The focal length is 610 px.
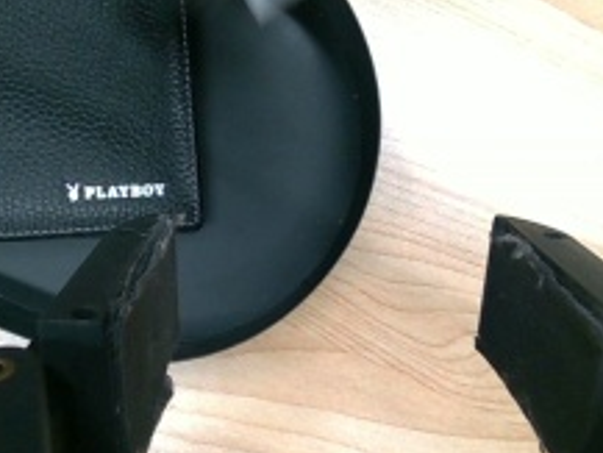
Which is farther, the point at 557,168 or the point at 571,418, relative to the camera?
the point at 557,168

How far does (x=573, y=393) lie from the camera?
3.14 inches

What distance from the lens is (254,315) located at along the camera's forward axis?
0.22 meters

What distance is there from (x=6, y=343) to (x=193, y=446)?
77 millimetres

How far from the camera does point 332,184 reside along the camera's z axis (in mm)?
220

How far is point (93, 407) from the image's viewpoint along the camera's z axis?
0.238 feet

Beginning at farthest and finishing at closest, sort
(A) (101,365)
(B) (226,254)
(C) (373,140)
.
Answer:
(B) (226,254), (C) (373,140), (A) (101,365)

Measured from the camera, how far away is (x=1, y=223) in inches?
7.80

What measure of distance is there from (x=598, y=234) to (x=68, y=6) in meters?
0.21

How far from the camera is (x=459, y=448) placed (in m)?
0.22

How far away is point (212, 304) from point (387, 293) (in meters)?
0.06

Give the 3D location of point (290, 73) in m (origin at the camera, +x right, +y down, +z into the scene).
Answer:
(-0.004, -0.055, 0.220)

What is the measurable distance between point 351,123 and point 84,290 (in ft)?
0.51

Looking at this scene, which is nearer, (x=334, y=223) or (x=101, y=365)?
(x=101, y=365)

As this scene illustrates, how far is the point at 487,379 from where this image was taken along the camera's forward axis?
0.23m

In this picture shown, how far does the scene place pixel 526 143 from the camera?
230 mm

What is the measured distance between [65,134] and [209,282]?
0.07 meters

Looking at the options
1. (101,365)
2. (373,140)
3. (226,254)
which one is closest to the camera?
(101,365)

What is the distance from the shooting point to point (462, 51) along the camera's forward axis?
229mm

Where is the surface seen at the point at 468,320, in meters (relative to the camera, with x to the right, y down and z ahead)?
(0.062, 0.035, 0.226)

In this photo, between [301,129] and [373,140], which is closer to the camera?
[373,140]

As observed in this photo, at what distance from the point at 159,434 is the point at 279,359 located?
0.05 meters

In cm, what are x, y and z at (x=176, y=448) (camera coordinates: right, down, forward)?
(-4.6, 8.1, 21.7)
